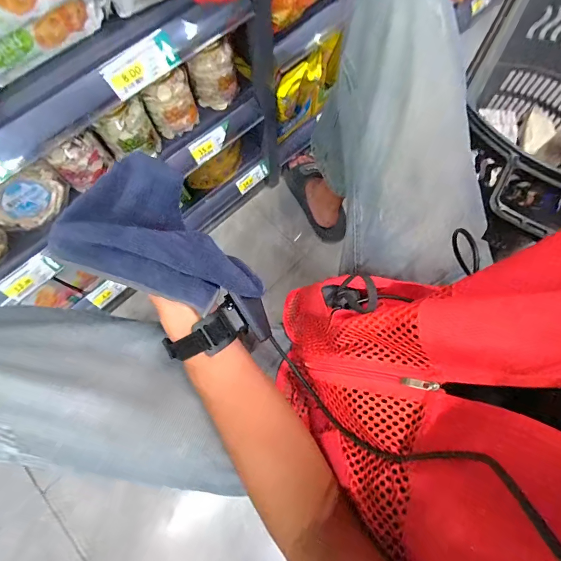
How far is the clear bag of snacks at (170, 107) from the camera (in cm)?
56.6
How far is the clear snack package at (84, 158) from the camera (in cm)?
52.6
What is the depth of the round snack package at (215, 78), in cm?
58.0
